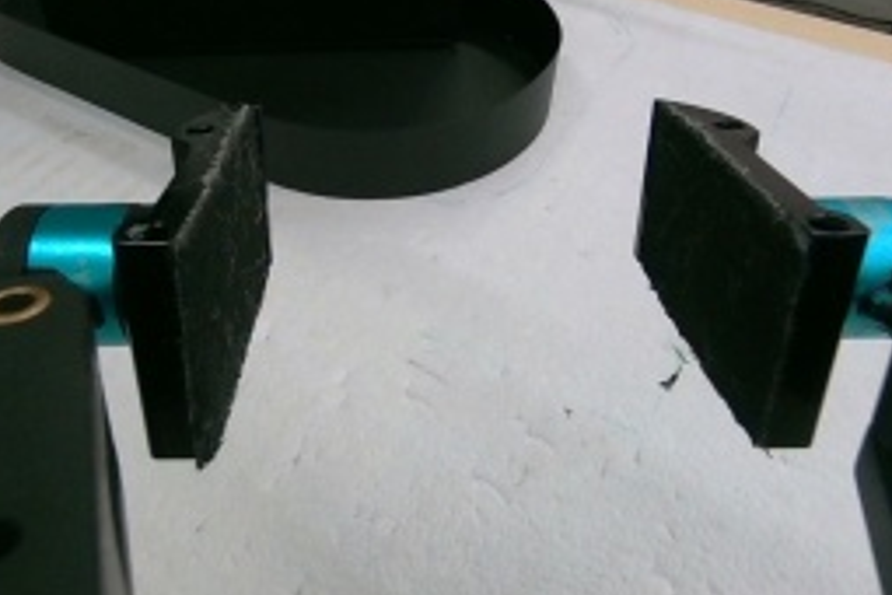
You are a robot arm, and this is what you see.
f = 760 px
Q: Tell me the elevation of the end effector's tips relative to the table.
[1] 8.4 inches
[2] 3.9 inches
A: [2]
